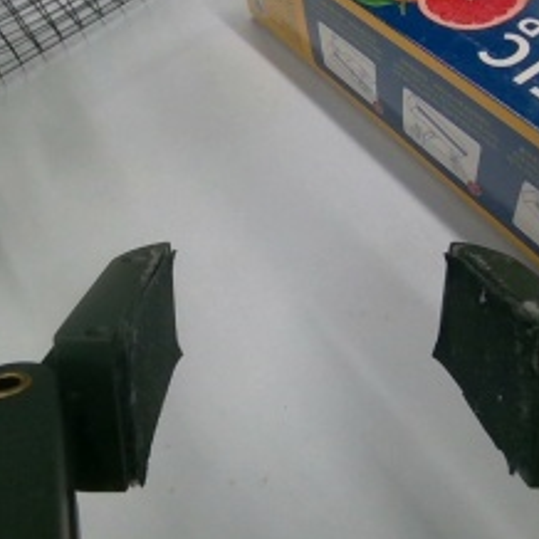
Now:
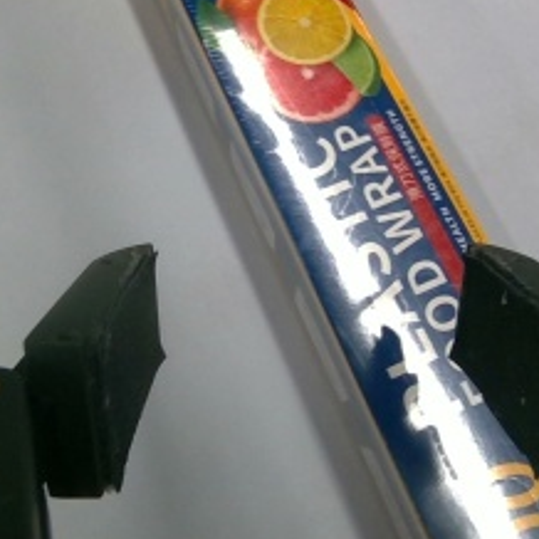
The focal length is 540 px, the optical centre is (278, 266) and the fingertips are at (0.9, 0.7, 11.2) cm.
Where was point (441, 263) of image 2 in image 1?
out of view
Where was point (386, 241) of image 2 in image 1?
out of view
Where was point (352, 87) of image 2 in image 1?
out of view
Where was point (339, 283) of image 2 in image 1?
out of view
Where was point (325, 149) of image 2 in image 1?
[514, 41]
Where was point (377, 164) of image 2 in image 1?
out of view
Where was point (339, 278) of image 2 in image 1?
out of view
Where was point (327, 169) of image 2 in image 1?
[524, 54]
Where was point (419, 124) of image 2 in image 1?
out of view
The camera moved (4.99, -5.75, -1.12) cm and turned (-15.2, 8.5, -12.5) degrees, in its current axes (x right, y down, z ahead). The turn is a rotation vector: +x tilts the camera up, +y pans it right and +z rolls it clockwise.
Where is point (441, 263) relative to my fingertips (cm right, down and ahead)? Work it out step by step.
Match in image 1: out of view, so can't triangulate
Depth by eye ≈ 14.5 cm
Right of the camera = (x - centre x) × depth / focal length = (441 - 278) × 14.5 / 540 = 4.4 cm
Down from the camera = (y - centre y) × depth / focal length = (263 - 266) × 14.5 / 540 = -0.1 cm
From the fingertips = (right, down, depth) - fingertips = (4.4, -0.1, 14.5) - (0.9, 0.7, 11.2) = (3.5, -0.8, 3.3) cm
Between the fingers? no
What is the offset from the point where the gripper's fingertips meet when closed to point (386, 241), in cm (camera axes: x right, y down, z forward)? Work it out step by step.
Match in image 1: out of view, so can't triangulate
Depth by eye ≈ 14.7 cm
Right of the camera = (x - centre x) × depth / focal length = (386 - 278) × 14.7 / 540 = 2.9 cm
Down from the camera = (y - centre y) × depth / focal length = (241 - 266) × 14.7 / 540 = -0.7 cm
From the fingertips = (right, down, depth) - fingertips = (2.9, -0.7, 14.7) - (0.9, 0.7, 11.2) = (2.0, -1.4, 3.5) cm
Between the fingers? no
